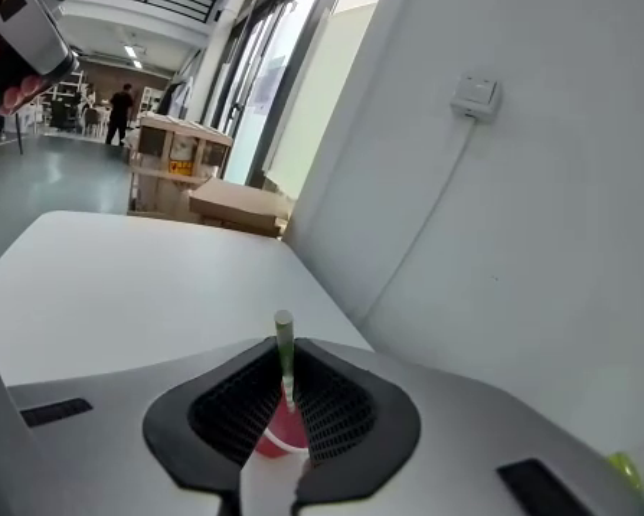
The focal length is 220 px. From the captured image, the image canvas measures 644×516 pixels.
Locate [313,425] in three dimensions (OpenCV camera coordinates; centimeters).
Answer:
(-0.2, 8.4, 9.7)

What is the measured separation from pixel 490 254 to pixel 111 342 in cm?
56.0

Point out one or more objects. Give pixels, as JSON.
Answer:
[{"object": "red cup", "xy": [284, 430]}, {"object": "straw", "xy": [281, 332]}]

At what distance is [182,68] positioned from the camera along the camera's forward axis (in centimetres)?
263.3

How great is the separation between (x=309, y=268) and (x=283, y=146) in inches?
39.25

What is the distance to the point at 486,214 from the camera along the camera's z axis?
13.18 inches

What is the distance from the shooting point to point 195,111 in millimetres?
2434

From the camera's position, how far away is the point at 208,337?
0.854ft

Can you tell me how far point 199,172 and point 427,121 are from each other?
1232 mm

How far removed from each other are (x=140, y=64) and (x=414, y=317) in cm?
554.7

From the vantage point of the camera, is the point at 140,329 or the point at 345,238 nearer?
the point at 140,329

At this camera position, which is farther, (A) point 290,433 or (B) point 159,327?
(B) point 159,327

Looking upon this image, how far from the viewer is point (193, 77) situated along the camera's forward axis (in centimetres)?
226.7

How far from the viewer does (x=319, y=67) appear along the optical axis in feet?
3.345

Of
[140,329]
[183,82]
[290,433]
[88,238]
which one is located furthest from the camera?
[183,82]

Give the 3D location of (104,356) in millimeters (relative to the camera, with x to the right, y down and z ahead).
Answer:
(-234, 121, 164)

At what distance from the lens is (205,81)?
2.273m

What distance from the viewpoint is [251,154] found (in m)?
1.472
